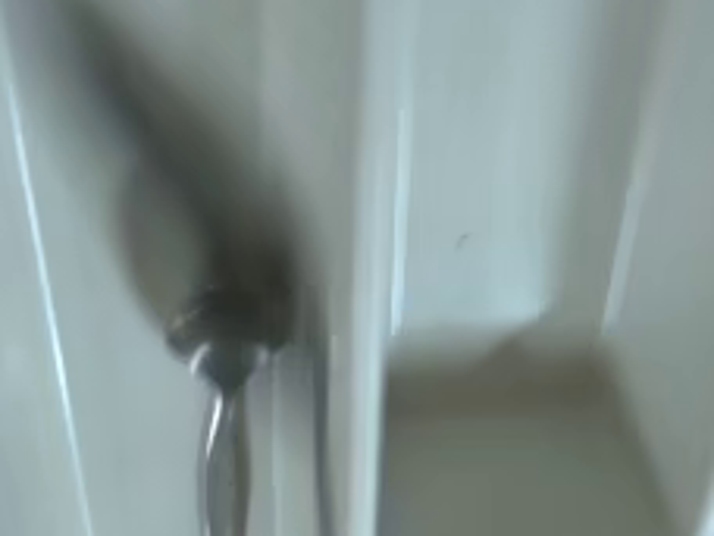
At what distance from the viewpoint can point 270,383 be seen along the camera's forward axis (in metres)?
0.25

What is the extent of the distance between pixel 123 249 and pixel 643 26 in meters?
0.12

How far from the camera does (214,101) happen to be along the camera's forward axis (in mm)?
211

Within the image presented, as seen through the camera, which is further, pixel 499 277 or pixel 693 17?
pixel 499 277

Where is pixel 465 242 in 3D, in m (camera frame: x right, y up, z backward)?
(0.025, 0.005, -0.236)

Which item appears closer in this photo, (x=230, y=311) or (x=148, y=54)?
(x=148, y=54)

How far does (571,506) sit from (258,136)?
11.3 centimetres

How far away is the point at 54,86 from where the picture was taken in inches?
8.09

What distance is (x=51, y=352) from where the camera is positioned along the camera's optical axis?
0.770ft

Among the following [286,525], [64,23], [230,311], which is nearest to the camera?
[64,23]

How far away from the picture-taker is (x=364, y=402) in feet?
0.67

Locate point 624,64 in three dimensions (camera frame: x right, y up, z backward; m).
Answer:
(0.056, 0.042, -0.217)

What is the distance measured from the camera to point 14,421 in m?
0.23

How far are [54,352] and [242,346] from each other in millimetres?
44

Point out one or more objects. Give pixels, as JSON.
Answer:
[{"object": "thin metal utensil", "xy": [330, 506]}]

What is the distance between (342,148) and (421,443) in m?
0.08

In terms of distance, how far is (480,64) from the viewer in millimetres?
216

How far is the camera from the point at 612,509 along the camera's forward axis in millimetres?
239
